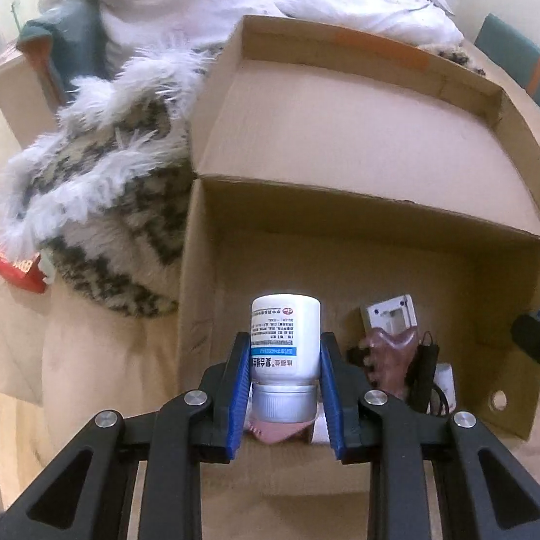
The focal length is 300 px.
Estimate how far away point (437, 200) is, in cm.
17.3
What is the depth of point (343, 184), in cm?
16.6
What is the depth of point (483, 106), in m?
0.253
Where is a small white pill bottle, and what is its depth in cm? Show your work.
Location: (286, 322)
Endpoints: (251, 358), (319, 358)
Size in pixels = 319 - 251 = 68 px
Real size ≈ 2.5 cm
Depth = focal length * real size / size in pixels = 300 * 2.5 / 68 = 11.0 cm
